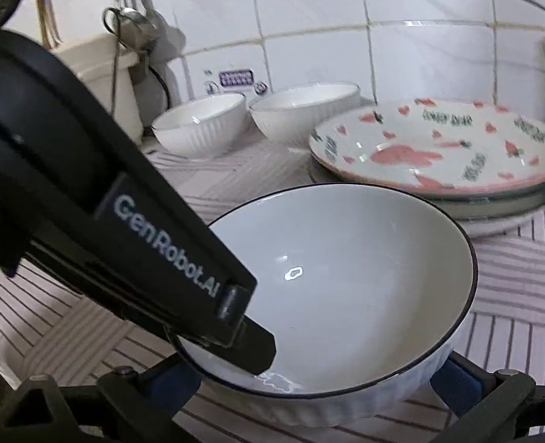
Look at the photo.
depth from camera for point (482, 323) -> Maybe 16.3 centimetres.
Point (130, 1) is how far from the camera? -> Approximately 54.2 centimetres.
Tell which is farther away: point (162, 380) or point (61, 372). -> The farther one is point (61, 372).
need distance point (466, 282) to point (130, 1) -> About 66.3 centimetres apart.
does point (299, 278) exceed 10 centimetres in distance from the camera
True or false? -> True
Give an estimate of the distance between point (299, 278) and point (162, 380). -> That's roughly 8.5 centimetres.
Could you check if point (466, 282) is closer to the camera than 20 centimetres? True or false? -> True
